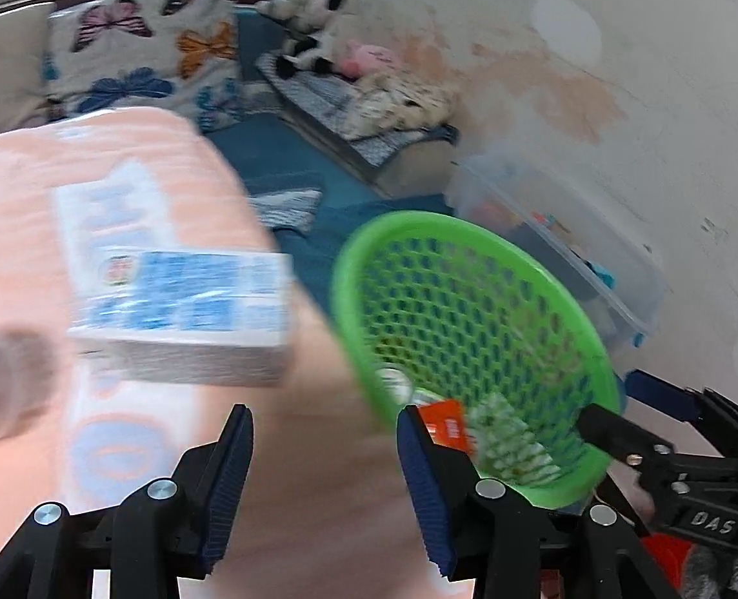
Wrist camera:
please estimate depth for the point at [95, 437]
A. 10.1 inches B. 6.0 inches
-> B
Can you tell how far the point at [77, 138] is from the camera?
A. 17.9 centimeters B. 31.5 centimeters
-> B
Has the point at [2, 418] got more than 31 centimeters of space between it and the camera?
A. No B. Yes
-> A
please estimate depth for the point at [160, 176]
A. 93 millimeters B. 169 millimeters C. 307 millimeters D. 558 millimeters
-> C
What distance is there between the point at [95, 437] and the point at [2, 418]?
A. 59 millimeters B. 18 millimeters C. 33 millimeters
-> A
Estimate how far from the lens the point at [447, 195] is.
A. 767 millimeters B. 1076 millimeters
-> B
